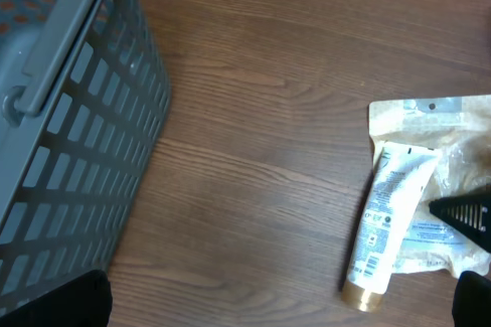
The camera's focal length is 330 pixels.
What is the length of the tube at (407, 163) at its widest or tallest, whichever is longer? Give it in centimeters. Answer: 21.7 cm
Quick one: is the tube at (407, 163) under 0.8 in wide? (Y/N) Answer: N
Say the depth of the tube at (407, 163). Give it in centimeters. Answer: 41.6 cm
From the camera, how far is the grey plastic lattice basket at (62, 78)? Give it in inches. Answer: 7.5 in
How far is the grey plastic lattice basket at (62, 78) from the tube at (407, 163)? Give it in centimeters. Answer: 37.1 cm
